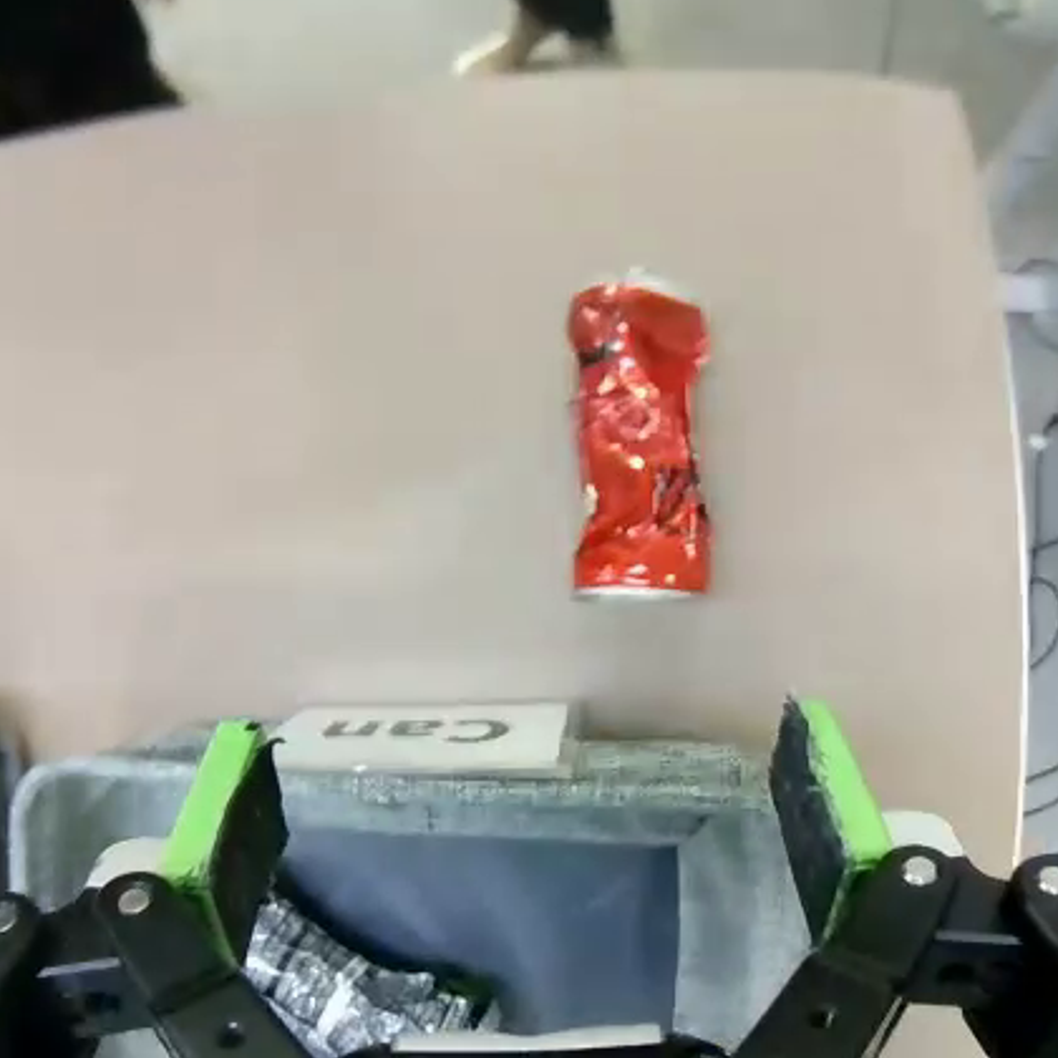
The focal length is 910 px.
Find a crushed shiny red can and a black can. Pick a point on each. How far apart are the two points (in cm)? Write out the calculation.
Crushed shiny red can: pixel (638, 477), depth ≈ 33.1 cm
Black can: pixel (353, 981), depth ≈ 30.6 cm
Offset across the image ≈ 21.7 cm
Depth offset = 33.1 - 30.6 = 2.5 cm
Straight-line distance = √(offset across the image² + depth offset²) = √(21.7² + 2.5²) = 21.8 cm
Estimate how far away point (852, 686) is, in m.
0.346
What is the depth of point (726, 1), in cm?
134.7
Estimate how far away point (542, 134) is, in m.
0.409
